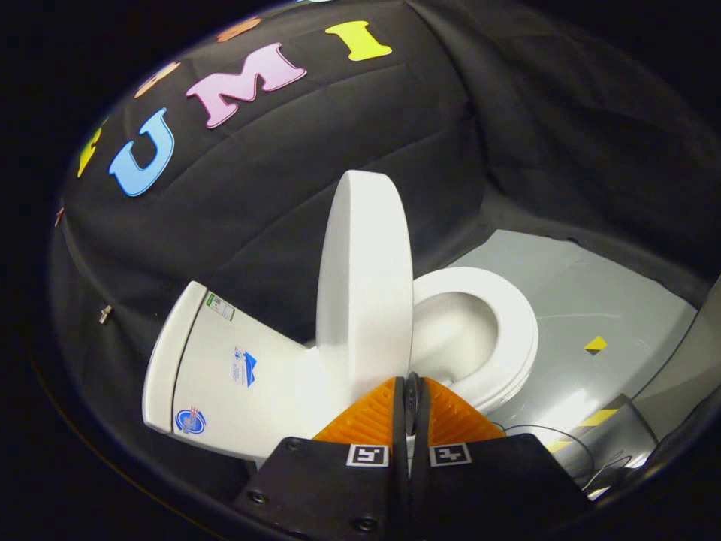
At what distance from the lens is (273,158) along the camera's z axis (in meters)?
0.67

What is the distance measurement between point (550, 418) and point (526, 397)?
0.11m

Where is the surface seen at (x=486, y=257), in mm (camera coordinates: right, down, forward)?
(514, -67, 920)

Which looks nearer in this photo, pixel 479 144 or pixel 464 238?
pixel 479 144

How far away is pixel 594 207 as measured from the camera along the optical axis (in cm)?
57.9

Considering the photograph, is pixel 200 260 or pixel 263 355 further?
pixel 200 260

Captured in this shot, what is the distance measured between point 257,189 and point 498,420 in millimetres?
1042

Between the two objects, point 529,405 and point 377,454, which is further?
point 529,405

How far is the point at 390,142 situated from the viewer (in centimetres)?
73.8

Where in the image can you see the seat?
[512, 339]

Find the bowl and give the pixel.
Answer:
(460, 330)

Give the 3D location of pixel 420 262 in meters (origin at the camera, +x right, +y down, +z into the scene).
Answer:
(0.268, -0.042, 1.074)

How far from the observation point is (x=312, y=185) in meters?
0.76

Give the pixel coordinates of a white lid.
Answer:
(364, 285)

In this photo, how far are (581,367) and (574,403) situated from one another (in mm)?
122

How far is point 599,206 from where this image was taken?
21.82 inches

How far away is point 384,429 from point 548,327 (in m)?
0.74

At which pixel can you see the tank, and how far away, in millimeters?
(224,367), 336 millimeters

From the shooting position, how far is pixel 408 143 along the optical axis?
755 millimetres

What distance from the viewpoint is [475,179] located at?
36.58 inches

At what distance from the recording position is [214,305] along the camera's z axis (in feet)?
1.40
